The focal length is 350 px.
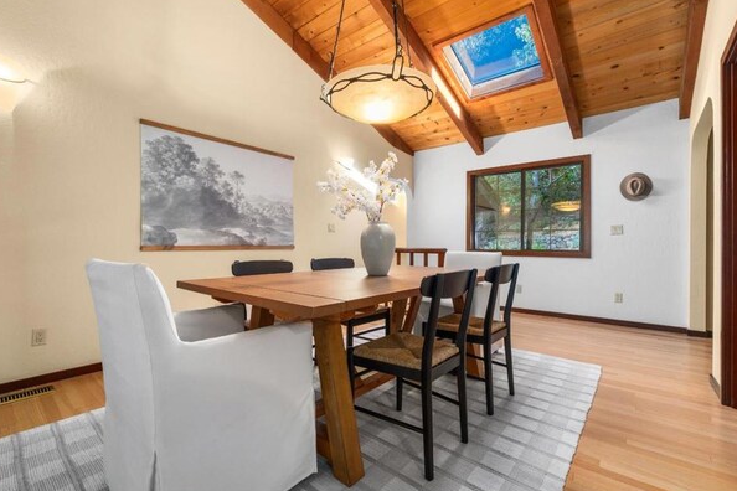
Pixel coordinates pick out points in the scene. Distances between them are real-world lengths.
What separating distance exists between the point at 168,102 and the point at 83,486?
278cm

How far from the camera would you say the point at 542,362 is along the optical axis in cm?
268

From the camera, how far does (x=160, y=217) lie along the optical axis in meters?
2.96

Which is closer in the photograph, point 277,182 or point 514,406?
point 514,406

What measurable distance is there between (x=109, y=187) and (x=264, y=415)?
95.1 inches

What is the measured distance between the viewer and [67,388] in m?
2.32

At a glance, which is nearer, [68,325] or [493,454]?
[493,454]

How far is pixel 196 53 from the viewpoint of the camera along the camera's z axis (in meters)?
3.22

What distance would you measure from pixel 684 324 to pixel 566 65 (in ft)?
9.52

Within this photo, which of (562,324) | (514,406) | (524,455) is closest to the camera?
(524,455)

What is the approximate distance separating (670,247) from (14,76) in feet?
18.5

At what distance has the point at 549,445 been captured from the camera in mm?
1578

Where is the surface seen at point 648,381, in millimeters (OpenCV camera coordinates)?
(1928, 936, 2323)

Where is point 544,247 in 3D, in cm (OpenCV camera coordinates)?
(228, 3, 445)

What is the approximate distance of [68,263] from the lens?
2.52 meters

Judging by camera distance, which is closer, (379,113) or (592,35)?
(379,113)

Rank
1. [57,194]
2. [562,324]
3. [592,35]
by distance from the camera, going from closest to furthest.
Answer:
[57,194]
[592,35]
[562,324]

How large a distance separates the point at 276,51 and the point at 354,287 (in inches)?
130

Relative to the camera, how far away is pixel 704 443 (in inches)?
62.6

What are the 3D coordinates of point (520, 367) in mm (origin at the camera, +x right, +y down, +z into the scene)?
(1147, 922, 2576)

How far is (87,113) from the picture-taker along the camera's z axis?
8.57ft

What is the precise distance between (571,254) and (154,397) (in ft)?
14.6

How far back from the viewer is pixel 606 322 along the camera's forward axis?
391cm
